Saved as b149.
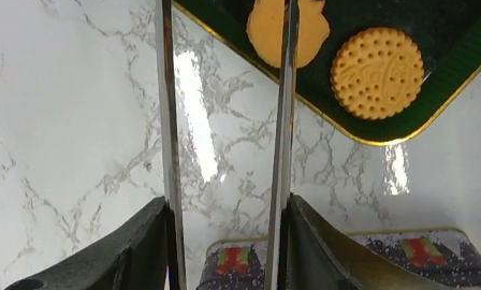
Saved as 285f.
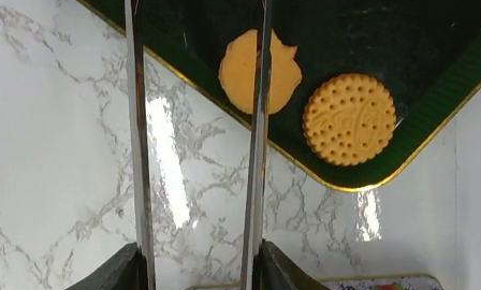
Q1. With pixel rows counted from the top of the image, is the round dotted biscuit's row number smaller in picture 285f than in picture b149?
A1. no

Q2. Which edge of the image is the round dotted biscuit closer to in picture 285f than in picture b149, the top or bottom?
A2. bottom

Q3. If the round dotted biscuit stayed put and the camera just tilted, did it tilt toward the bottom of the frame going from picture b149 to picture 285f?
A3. no

